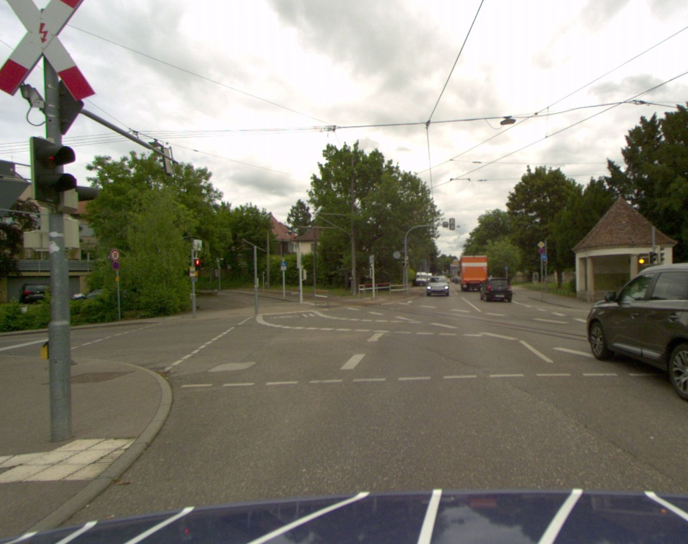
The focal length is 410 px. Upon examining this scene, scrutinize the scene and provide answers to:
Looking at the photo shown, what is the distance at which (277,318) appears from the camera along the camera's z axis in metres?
19.9

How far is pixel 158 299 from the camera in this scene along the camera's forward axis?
79.3 feet

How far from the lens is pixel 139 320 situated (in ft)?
79.2

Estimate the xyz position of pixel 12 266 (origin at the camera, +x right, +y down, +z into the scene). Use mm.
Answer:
(-25106, -286, 39771)

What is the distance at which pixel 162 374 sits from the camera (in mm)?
9472

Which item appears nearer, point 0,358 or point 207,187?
point 0,358

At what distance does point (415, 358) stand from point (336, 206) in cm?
3147

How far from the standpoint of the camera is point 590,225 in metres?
23.5

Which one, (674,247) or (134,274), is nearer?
(674,247)

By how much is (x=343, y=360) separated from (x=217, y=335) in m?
7.56

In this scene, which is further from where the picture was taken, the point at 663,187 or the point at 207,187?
the point at 207,187

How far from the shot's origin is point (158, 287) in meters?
24.7

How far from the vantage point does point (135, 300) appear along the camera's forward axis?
24846mm

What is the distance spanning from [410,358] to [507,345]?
8.98 ft

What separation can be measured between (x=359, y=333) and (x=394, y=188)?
22.9m

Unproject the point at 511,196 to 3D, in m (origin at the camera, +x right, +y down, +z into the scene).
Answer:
(16.91, -7.57, 39.09)

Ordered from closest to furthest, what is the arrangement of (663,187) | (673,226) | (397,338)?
(397,338) → (673,226) → (663,187)

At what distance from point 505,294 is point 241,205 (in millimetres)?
55128

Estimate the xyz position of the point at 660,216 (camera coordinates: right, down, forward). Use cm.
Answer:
(1957, -350, 2206)

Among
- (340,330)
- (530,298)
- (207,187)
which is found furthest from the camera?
(207,187)

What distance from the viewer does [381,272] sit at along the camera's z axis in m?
46.0

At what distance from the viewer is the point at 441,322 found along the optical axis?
14.8m

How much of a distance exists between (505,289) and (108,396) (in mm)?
20472
